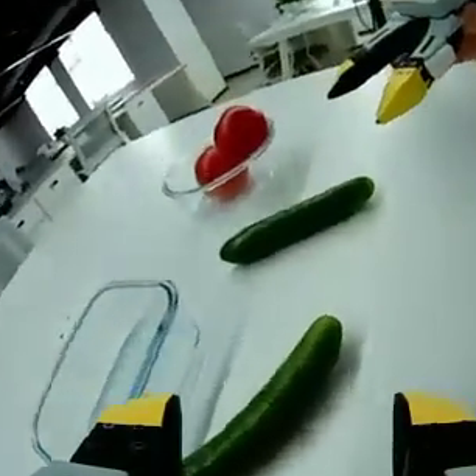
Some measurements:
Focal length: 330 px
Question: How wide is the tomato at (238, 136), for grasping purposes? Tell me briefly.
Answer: 5.9 centimeters or so.

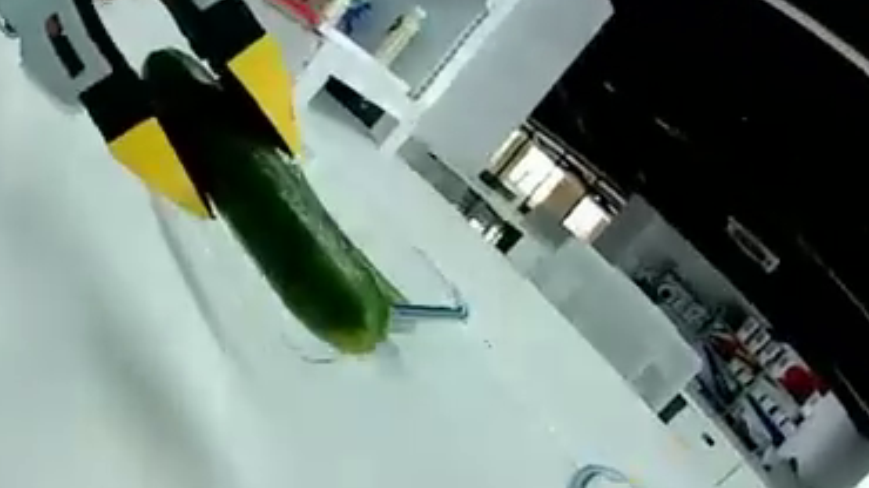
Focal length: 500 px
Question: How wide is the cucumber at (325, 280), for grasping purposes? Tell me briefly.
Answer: 3.0 centimeters or so.

